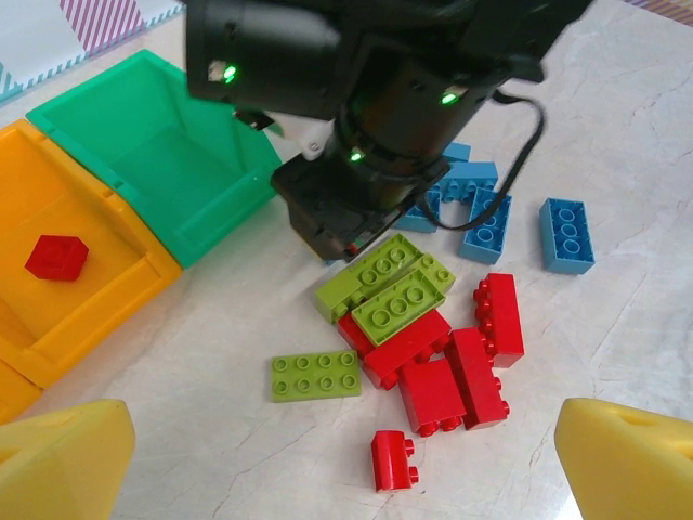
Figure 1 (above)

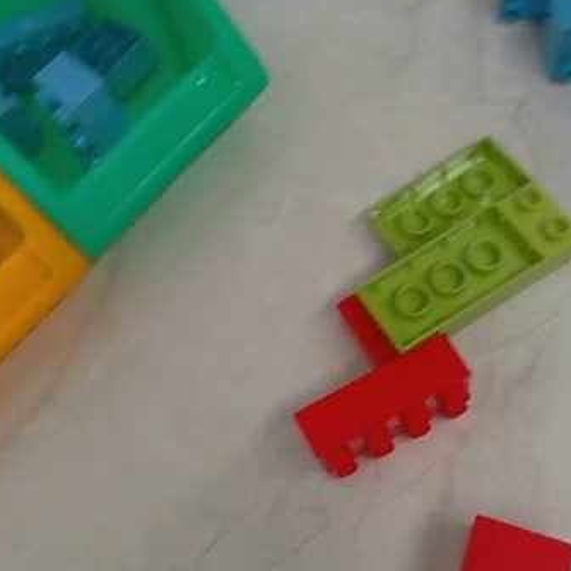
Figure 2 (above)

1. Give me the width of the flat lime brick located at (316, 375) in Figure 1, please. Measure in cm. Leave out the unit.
3.2
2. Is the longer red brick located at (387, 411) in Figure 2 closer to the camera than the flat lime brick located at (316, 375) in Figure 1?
yes
